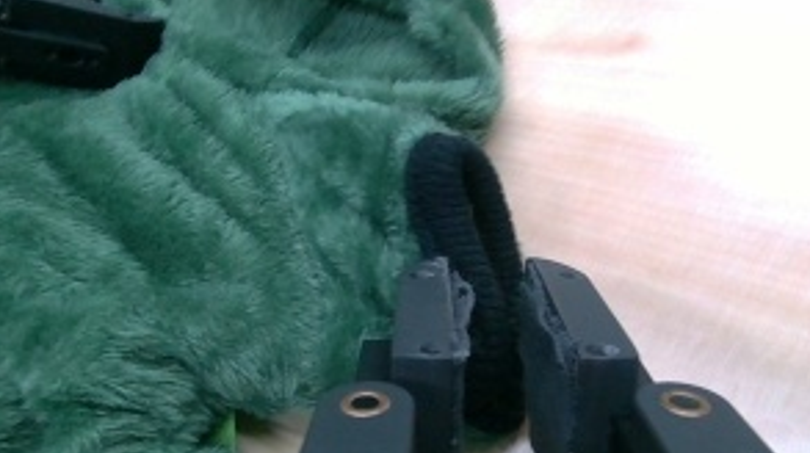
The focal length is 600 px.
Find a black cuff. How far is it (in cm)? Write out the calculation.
Pixel: (474, 244)
Opposite edges: (435, 133), (519, 428)
Size in the image = √((519 - 435)² + (428 - 133)²) = 307 px
Physical size ≈ 5.5 cm
Depth = focal length · physical size / size in the image = 600 · 5.5 / 307 = 10.7 cm
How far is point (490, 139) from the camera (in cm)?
15.4
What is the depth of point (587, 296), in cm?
8.6
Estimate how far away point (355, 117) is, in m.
0.129
